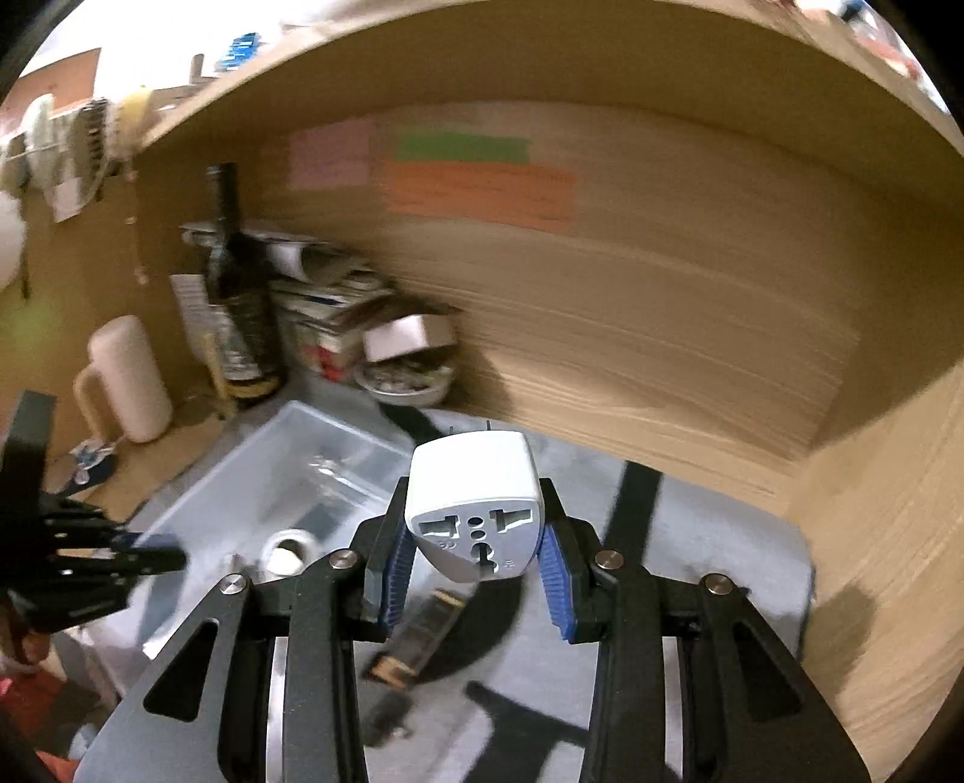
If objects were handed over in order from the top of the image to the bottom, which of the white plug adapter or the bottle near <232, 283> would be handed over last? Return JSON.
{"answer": "the white plug adapter"}
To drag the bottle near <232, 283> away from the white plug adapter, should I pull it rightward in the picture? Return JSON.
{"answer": "no"}
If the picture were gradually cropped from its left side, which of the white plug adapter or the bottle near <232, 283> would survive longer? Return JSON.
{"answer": "the white plug adapter"}
